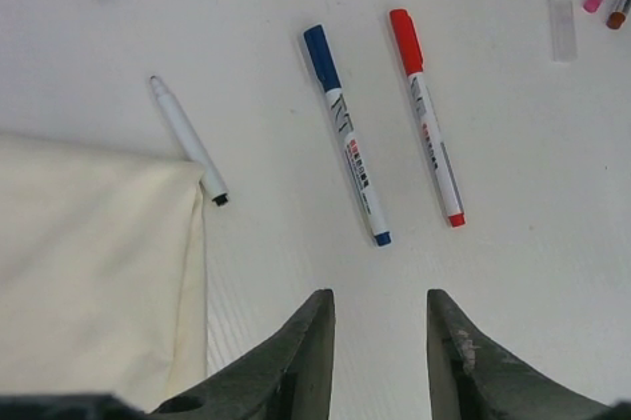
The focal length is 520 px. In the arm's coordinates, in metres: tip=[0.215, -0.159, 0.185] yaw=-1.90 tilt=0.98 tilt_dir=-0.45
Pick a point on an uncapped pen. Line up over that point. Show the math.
Uncapped pen: pixel (188, 140)
Spot straight below the gripper: (330, 288)
Offset right in the image ≈ -0.083 m
Offset up in the image ≈ 0.086 m
Image right, in the arm's axes = (cos(yaw), sin(yaw)) = (cos(-1.90), sin(-1.90)) = (-0.323, -0.946)
Image up, in the arm's axes = (-sin(yaw), cos(yaw)) = (0.946, -0.323)
Move = offset right × image right + offset up × image up = -0.083 × (-0.323, -0.946) + 0.086 × (0.946, -0.323) = (0.108, 0.051) m
Target = tip + move = (0.215, -0.159) + (0.108, 0.051) = (0.323, -0.108) m
Length of the move = √(0.108² + 0.051²) = 0.119 m
Lined up before the move (within 0.02 m)? 0.119 ≥ 0.02, so no
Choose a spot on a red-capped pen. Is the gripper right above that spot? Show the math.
Red-capped pen: pixel (428, 134)
Spot straight below the gripper: (330, 288)
Offset right in the image ≈ 0.059 m
Offset up in the image ≈ 0.095 m
Image right, in the arm's axes = (cos(yaw), sin(yaw)) = (cos(-1.90), sin(-1.90)) = (-0.323, -0.946)
Image up, in the arm's axes = (-sin(yaw), cos(yaw)) = (0.946, -0.323)
Move = offset right × image right + offset up × image up = 0.059 × (-0.323, -0.946) + 0.095 × (0.946, -0.323) = (0.071, -0.086) m
Target = tip + move = (0.215, -0.159) + (0.071, -0.086) = (0.286, -0.245) m
Length of the move = √(0.071² + (-0.086)²) = 0.112 m
Lined up (within 0.02 m)? 0.112 ≥ 0.02, so no
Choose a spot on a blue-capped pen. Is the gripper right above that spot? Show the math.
Blue-capped pen: pixel (346, 134)
Spot straight below the gripper: (330, 288)
Offset right in the image ≈ 0.008 m
Offset up in the image ≈ 0.092 m
Image right, in the arm's axes = (cos(yaw), sin(yaw)) = (cos(-1.90), sin(-1.90)) = (-0.323, -0.946)
Image up, in the arm's axes = (-sin(yaw), cos(yaw)) = (0.946, -0.323)
Move = offset right × image right + offset up × image up = 0.008 × (-0.323, -0.946) + 0.092 × (0.946, -0.323) = (0.084, -0.037) m
Target = tip + move = (0.215, -0.159) + (0.084, -0.037) = (0.299, -0.196) m
Length of the move = √(0.084² + (-0.037)²) = 0.092 m
Lined up (within 0.02 m)? 0.092 ≥ 0.02, so no
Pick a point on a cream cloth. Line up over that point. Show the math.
Cream cloth: pixel (72, 260)
Spot straight below the gripper: (330, 288)
Offset right in the image ≈ -0.140 m
Offset up in the image ≈ 0.016 m
Image right, in the arm's axes = (cos(yaw), sin(yaw)) = (cos(-1.90), sin(-1.90)) = (-0.323, -0.946)
Image up, in the arm's axes = (-sin(yaw), cos(yaw)) = (0.946, -0.323)
Move = offset right × image right + offset up × image up = -0.140 × (-0.323, -0.946) + 0.016 × (0.946, -0.323) = (0.060, 0.127) m
Target = tip + move = (0.215, -0.159) + (0.060, 0.127) = (0.275, -0.032) m
Length of the move = √(0.060² + 0.127²) = 0.140 m
Lined up before the move (within 0.02 m)? 0.140 ≥ 0.02, so no
